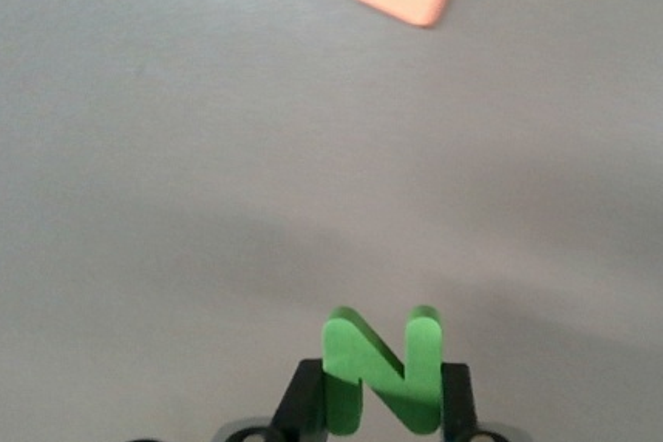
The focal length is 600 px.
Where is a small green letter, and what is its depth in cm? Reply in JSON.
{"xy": [359, 357], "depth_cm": 14.7}
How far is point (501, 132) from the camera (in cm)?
21.2
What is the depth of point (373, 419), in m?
0.233
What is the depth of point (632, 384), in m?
0.223
